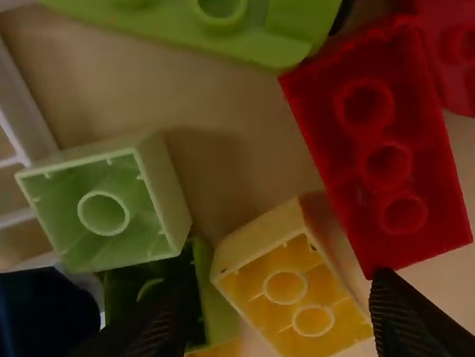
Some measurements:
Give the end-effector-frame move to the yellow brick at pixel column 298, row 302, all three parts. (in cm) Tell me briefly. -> 0.5cm right, 1.0cm down and 0.4cm forward, gripper frame.
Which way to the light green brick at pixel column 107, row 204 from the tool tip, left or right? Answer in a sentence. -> I'd say left.
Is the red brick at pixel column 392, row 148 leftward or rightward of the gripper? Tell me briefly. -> Hmm, right.
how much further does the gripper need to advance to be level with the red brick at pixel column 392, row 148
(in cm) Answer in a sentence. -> The red brick at pixel column 392, row 148 is 1.1cm ahead.
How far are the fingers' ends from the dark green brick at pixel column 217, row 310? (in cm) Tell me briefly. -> approx 2.9cm
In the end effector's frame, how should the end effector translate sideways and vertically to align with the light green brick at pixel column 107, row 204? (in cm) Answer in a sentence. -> It's 5.1cm left and 2.1cm up in the gripper's frame.
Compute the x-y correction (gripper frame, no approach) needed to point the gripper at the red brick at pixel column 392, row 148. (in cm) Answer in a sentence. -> The alignment correction needed for the red brick at pixel column 392, row 148 in the gripper frame is 2.9cm right and 3.9cm up.
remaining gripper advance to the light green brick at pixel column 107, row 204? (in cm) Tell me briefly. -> The light green brick at pixel column 107, row 204: 1.2cm.
